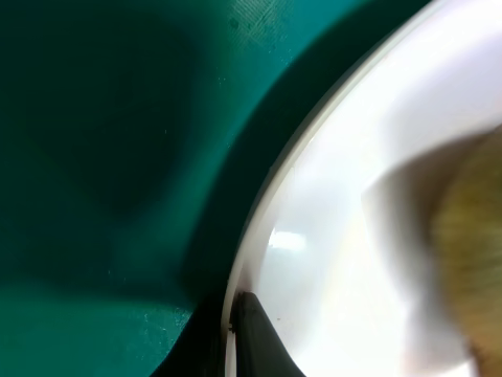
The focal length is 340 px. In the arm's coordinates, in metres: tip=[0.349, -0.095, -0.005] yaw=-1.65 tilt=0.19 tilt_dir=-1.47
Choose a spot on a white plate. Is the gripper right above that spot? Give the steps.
White plate: pixel (335, 262)
Going straight down, the gripper lands at: (224, 306)
Offset right in the image ≈ 0.031 m
Offset up in the image ≈ 0.012 m
Image right, in the arm's axes = (cos(yaw), sin(yaw)) = (cos(-1.65), sin(-1.65)) = (-0.079, -0.997)
Image up, in the arm's axes = (-sin(yaw), cos(yaw)) = (0.997, -0.079)
Move = offset right × image right + offset up × image up = 0.031 × (-0.079, -0.997) + 0.012 × (0.997, -0.079) = (0.010, -0.032) m
New position = tip + move = (0.349, -0.095) + (0.010, -0.032) = (0.359, -0.127) m
Length of the move = √(0.010² + (-0.032)²) = 0.034 m
Lined up (within 0.02 m)? 0.034 ≥ 0.02, so no
